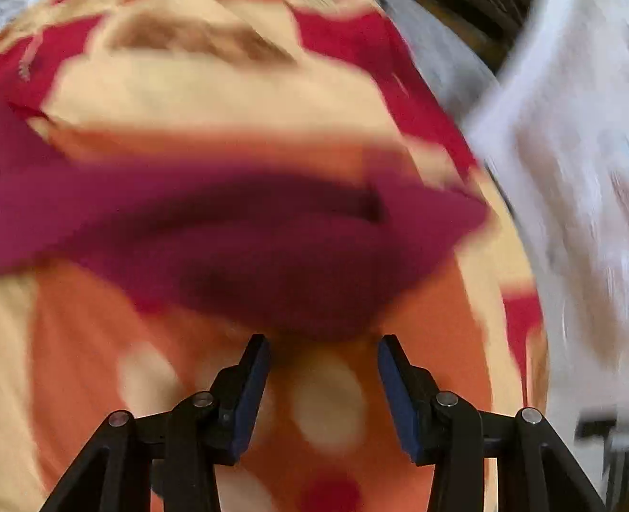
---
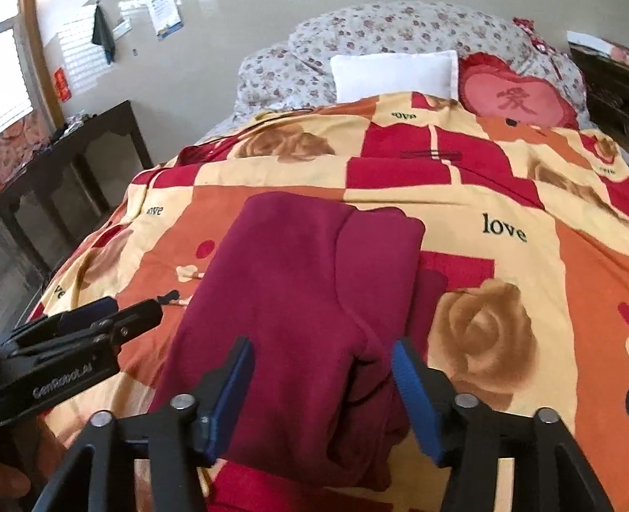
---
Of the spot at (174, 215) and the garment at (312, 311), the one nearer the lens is the garment at (312, 311).
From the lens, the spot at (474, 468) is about 4.5 cm away.
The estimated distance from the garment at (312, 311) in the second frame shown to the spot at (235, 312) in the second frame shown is 6.0 cm.
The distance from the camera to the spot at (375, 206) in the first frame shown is 15.0 cm.
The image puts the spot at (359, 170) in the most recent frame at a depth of 37.3 cm.
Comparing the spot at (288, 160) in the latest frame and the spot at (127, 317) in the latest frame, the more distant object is the spot at (288, 160) in the latest frame.
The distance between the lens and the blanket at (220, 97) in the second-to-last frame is 16.2 cm.
